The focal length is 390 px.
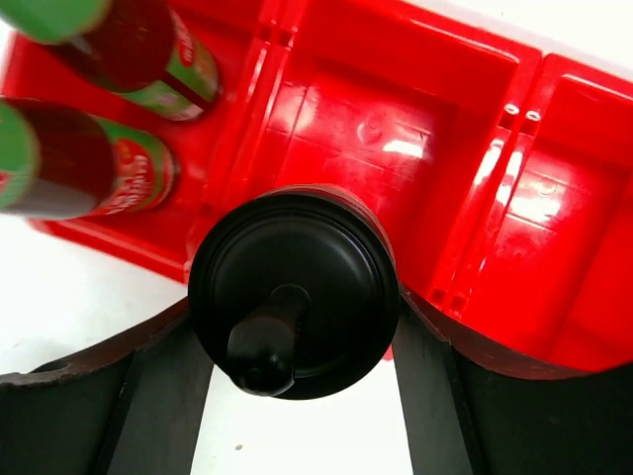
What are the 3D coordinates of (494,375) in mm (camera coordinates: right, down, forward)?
(27, 21, 60)

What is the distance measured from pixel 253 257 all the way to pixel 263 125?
0.097 metres

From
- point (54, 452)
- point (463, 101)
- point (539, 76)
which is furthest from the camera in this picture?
point (463, 101)

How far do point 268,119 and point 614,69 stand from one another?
0.762 feet

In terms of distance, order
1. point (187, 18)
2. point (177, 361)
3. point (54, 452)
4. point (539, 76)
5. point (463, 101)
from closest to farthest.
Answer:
point (54, 452), point (177, 361), point (539, 76), point (463, 101), point (187, 18)

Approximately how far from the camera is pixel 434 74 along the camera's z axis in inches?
8.26

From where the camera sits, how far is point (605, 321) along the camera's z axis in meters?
0.233

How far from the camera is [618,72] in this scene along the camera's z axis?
25.2cm

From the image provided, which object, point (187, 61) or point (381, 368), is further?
point (381, 368)

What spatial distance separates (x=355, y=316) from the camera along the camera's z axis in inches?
4.39

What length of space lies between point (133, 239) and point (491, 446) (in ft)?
0.723

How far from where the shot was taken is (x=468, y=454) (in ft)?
0.221

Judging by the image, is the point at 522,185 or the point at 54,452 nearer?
the point at 54,452

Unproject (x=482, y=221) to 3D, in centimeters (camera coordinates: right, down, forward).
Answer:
(7.8, -0.9, 18.6)

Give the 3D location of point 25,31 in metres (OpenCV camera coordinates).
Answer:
(-0.098, -0.070, 0.129)

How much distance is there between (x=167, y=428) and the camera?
0.295ft

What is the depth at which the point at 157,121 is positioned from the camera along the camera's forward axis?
26.1 centimetres

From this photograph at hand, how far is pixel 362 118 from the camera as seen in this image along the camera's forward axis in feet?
0.845

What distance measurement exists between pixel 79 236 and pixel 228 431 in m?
0.171

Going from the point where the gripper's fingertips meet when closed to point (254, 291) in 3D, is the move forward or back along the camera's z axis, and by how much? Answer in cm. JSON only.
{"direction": "back", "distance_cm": 3.9}

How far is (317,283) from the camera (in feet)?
0.359

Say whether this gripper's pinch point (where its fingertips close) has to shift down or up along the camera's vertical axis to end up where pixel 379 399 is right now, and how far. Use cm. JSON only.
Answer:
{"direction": "down", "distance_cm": 9.4}

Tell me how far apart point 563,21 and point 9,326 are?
439mm

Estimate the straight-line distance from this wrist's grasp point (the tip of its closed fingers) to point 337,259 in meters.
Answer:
0.044

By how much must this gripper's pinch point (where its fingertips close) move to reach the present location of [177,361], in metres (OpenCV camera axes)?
(-0.030, 0.011, -0.053)

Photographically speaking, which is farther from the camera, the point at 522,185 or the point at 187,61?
the point at 522,185

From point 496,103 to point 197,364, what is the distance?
175 mm
